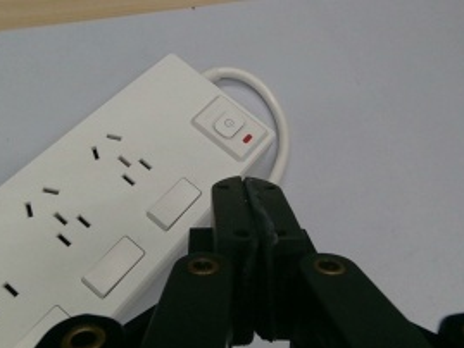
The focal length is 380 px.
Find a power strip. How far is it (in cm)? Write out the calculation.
Pixel: (56, 252)
Opposite edges: (11, 177), (119, 314)
Size in the image = √((119 - 11)² + (314 - 177)²) = 174 px
Physical size ≈ 8.7 cm
Distance = focal length · physical size / size in the image = 380 · 8.7 / 174 = 19.0 cm
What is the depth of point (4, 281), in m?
0.17
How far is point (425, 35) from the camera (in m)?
0.32
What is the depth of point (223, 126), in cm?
21.7
